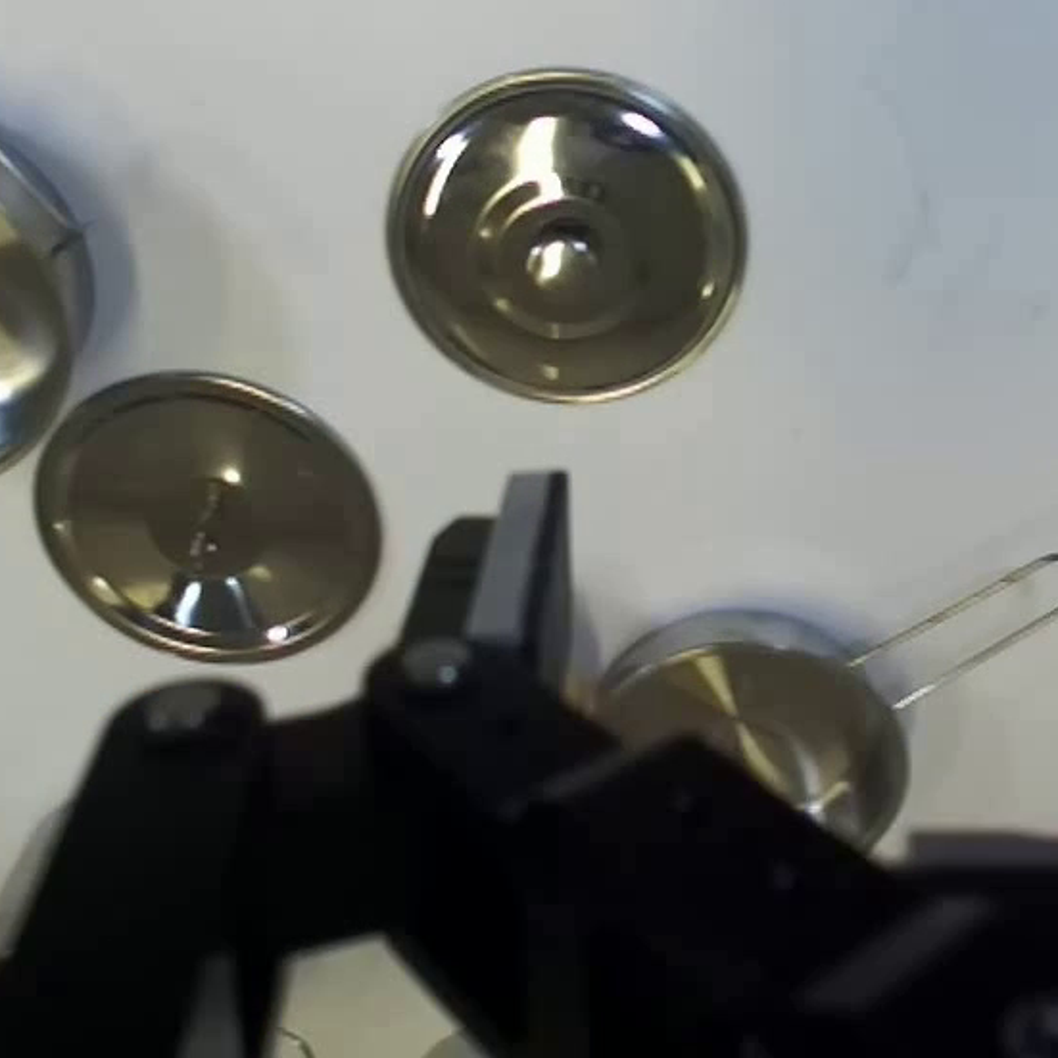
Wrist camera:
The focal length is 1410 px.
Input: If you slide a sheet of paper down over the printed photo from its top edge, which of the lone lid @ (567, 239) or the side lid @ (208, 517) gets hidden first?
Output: the lone lid
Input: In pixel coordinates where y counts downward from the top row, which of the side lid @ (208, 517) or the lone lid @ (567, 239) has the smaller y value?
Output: the lone lid
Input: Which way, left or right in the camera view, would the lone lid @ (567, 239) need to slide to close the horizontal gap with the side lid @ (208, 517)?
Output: left
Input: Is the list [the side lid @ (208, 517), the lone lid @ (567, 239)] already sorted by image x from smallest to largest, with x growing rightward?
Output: yes
